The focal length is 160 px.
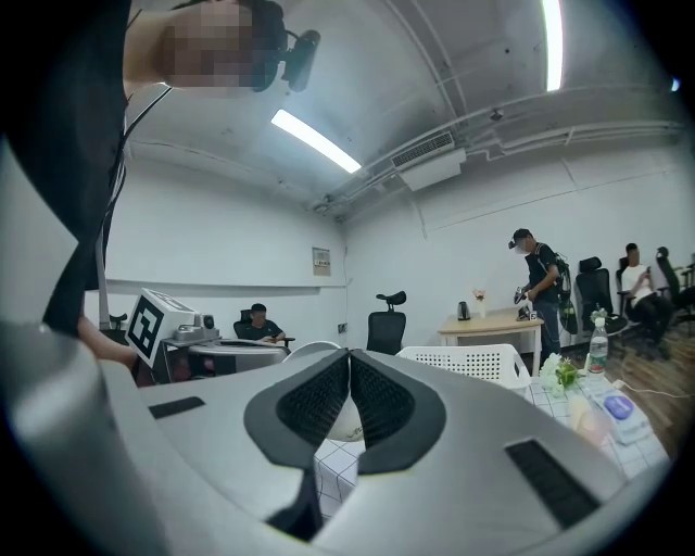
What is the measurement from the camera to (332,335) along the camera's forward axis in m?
3.242

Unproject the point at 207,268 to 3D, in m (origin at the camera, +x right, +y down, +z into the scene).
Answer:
(-1.836, -0.066, 1.731)

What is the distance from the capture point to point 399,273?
9.578 ft

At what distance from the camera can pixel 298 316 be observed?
8.973 ft

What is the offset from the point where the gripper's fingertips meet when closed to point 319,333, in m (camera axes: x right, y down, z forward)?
(-0.574, 1.098, 2.901)

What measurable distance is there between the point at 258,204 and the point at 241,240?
71.5 cm

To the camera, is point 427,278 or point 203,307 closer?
point 203,307

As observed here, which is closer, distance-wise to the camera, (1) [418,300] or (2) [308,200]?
(1) [418,300]

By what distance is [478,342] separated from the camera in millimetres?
2030

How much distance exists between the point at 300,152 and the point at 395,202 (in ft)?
6.283

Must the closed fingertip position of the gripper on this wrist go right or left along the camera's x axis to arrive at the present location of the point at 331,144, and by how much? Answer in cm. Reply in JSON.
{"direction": "left", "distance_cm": 20.5}

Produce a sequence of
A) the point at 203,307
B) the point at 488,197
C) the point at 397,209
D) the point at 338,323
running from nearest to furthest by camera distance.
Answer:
the point at 203,307 → the point at 488,197 → the point at 397,209 → the point at 338,323

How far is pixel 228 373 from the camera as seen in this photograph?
126 millimetres

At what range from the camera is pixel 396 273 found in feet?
9.663

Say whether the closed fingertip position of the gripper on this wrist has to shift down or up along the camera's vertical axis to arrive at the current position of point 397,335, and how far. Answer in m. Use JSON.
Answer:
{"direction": "down", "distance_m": 0.493}

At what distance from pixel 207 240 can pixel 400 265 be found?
3041 mm

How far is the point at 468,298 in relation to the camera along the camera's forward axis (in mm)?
2141

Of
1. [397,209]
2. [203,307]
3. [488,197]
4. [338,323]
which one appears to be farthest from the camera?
[338,323]

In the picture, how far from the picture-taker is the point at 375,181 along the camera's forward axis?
8.613 feet

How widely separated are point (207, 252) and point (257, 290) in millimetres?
887

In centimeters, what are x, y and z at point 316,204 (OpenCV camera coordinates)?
(-66.8, -137.8, 308.6)

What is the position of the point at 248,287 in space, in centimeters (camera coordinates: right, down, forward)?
(-148.9, 19.5, 216.8)

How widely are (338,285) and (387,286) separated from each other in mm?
1073

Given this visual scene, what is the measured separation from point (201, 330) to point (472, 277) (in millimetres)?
2801

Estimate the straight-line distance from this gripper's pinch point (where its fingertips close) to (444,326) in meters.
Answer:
1.979

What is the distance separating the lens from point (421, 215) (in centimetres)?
265.1

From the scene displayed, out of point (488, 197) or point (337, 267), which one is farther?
point (337, 267)
